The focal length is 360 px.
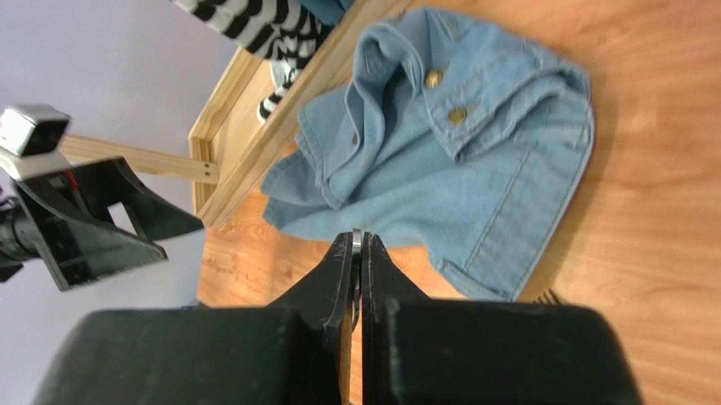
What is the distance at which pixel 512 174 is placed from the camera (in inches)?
10.92

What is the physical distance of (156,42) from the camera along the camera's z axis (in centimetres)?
76.2

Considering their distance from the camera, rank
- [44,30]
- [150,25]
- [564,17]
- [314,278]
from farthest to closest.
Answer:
[150,25], [44,30], [564,17], [314,278]

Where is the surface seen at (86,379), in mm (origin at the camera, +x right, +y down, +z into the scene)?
(-23, 15, 31)

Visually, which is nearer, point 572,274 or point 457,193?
point 572,274

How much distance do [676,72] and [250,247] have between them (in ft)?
1.909

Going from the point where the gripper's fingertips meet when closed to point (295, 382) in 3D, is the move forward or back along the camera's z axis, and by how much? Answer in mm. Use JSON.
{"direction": "back", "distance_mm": 111}

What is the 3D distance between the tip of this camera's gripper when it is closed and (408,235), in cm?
19.3

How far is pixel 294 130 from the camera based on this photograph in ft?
1.836

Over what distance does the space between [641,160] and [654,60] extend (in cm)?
7.0

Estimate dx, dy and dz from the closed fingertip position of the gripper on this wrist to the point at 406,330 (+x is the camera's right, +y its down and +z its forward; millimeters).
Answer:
(5, -5, -116)

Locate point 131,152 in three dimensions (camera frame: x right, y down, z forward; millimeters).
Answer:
(-415, -90, 666)

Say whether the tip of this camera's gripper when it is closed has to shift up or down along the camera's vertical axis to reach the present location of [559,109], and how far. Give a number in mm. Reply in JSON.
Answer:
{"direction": "up", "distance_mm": 85}

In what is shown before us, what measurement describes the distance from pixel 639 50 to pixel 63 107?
0.861 metres

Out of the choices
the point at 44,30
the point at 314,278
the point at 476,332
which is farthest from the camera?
the point at 44,30

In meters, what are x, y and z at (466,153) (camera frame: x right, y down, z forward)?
(0.100, -0.044, 0.330)

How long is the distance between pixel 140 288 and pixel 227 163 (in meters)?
0.333

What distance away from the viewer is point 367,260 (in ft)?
0.363

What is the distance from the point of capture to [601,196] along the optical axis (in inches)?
10.16

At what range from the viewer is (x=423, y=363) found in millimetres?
31

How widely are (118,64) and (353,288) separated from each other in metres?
0.832

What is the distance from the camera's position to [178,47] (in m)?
0.790

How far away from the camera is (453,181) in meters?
0.311

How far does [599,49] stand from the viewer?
0.897 feet

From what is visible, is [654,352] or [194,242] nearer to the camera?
[654,352]

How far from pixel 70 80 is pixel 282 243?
1.736 ft
